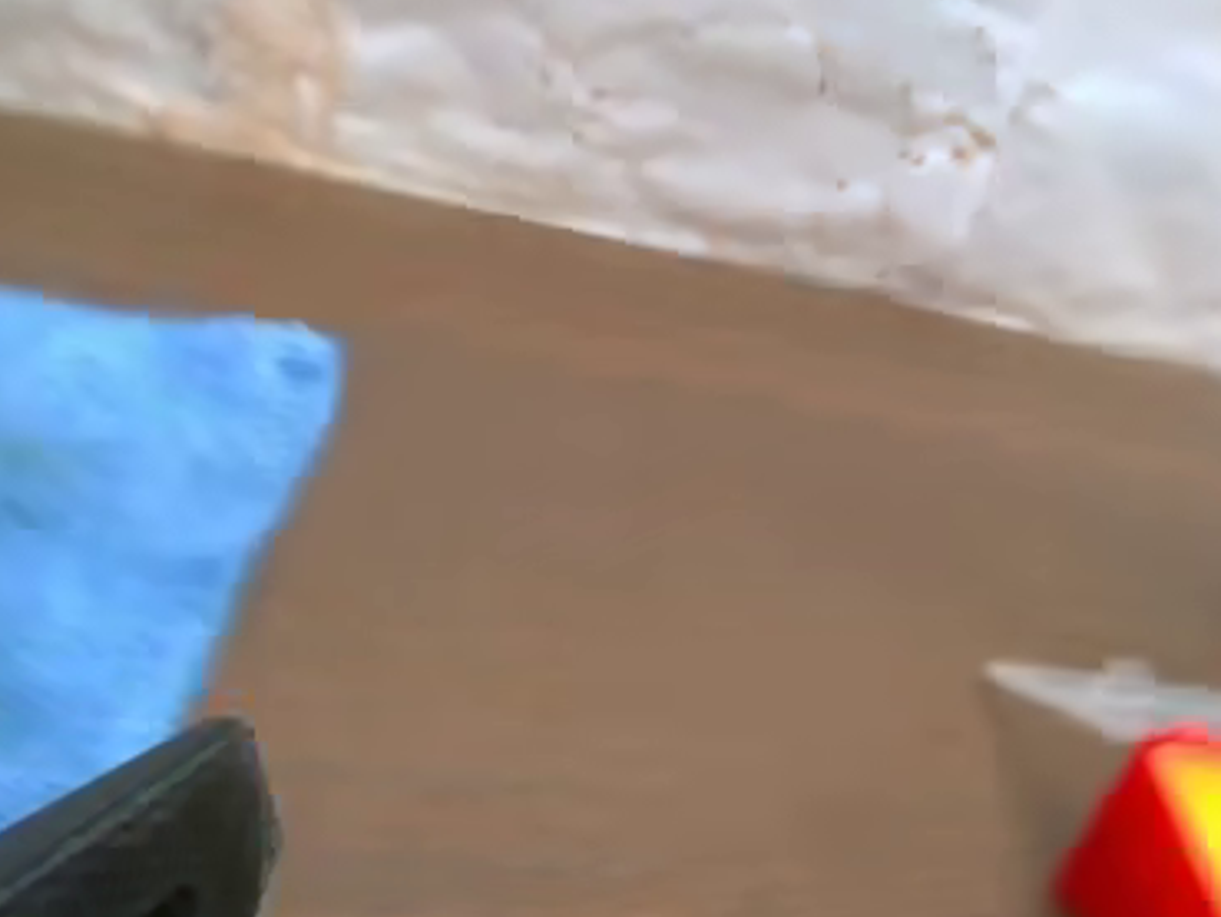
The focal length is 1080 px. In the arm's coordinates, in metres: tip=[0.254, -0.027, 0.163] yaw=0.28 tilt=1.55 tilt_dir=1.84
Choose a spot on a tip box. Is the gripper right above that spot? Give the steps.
Tip box: pixel (1202, 855)
Where the gripper would land: below the picture
Error right in the picture ~ 0.135 m
Error up in the picture ~ 0.116 m
Picture right, in the arm's axes = (cos(yaw), sin(yaw)) = (cos(0.28), sin(0.28)) = (0.961, 0.276)
Picture up, in the arm's axes = (-sin(yaw), cos(yaw)) = (-0.276, 0.961)
Move = error right * picture right + error up * picture up = 0.135 * (0.961, 0.276) + 0.116 * (-0.276, 0.961) = (0.098, 0.149) m
Target = tip + move = (0.254, -0.027) + (0.098, 0.149) = (0.352, 0.122) m
Length of the move = sqrt(0.098**2 + 0.149**2) = 0.178 m
Lined up (within 0.02 m)? 0.178 >= 0.02, so no
